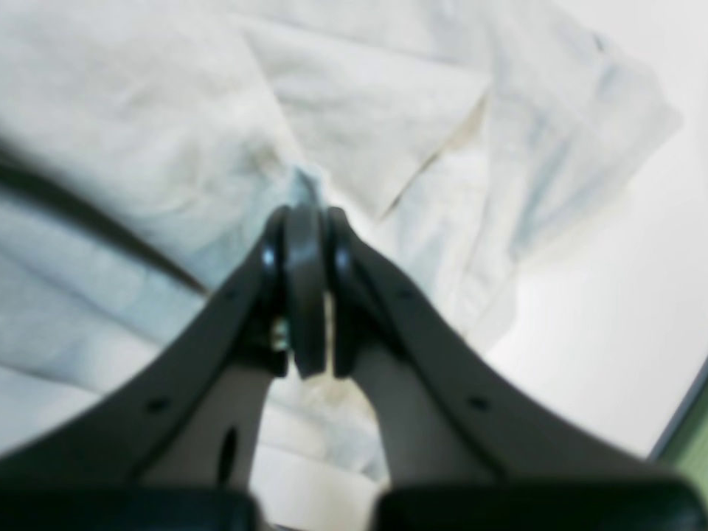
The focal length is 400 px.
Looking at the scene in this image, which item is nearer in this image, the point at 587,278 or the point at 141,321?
the point at 141,321

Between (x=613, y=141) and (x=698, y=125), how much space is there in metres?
0.06

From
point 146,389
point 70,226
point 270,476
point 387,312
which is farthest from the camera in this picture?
point 270,476

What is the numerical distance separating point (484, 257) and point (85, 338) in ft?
0.48

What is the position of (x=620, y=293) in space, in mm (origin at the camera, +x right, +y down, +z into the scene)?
(120, 13, 193)

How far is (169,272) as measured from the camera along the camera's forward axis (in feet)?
0.43

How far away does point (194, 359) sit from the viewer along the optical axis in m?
0.07

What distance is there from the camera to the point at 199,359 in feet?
0.22

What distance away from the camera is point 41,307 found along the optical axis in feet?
0.42

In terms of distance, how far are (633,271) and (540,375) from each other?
0.06 meters

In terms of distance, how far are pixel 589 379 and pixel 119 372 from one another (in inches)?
8.02

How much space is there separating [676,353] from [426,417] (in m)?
0.21

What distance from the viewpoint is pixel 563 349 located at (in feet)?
0.62

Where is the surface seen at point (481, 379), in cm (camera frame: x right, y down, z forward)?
(2.0, 1.8, 6.6)

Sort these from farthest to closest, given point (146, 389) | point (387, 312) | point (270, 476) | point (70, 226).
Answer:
point (270, 476) > point (70, 226) > point (387, 312) > point (146, 389)

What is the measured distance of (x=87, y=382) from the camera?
0.14 metres

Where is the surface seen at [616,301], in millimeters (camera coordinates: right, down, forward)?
(119, 16, 193)

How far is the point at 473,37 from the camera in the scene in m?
0.14

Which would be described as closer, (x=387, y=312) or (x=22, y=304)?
(x=387, y=312)

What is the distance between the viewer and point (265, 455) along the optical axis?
0.523 ft

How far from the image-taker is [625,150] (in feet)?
0.53

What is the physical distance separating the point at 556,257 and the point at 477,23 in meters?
0.10

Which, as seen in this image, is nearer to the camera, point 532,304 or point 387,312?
point 387,312
